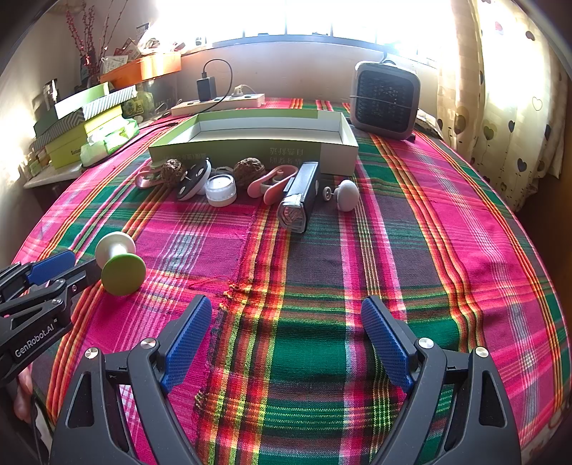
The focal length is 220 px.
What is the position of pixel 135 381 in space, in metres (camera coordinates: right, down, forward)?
(-0.047, 0.044, 0.046)

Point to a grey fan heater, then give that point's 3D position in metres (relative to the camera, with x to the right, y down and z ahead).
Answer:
[384,98], at (0.162, -0.228, 0.275)

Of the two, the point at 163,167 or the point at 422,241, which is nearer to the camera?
the point at 422,241

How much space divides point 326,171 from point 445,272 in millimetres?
151

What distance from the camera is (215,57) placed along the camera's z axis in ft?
1.685

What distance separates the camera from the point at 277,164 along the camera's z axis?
21.9 centimetres

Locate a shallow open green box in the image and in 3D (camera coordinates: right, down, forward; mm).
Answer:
(257, 145), at (-26, -94, 205)

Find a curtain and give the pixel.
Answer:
(501, 89)

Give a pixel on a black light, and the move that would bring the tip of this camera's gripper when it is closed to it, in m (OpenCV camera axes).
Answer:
(299, 197), offset (0.009, -0.066, 0.021)

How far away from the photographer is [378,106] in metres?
0.288

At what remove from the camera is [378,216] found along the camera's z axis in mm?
177

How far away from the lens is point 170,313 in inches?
4.53

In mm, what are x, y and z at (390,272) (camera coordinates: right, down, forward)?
(71, 22, 136)

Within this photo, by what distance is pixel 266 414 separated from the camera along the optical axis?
0.258 ft

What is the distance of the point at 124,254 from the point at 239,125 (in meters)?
0.294

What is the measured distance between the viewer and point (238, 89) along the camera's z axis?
0.472 meters

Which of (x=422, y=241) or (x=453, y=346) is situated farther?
(x=422, y=241)

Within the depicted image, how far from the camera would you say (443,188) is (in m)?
0.216

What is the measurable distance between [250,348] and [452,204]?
0.247m

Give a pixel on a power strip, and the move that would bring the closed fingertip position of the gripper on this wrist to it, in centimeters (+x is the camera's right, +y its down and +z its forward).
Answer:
[244,102], offset (-9.7, -37.0, 32.3)

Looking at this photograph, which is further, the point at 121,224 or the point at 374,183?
the point at 374,183

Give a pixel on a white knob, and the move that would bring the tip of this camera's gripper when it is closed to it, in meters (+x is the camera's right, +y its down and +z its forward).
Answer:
[347, 195], offset (0.050, -0.072, 0.041)

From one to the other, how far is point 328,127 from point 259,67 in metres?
0.458
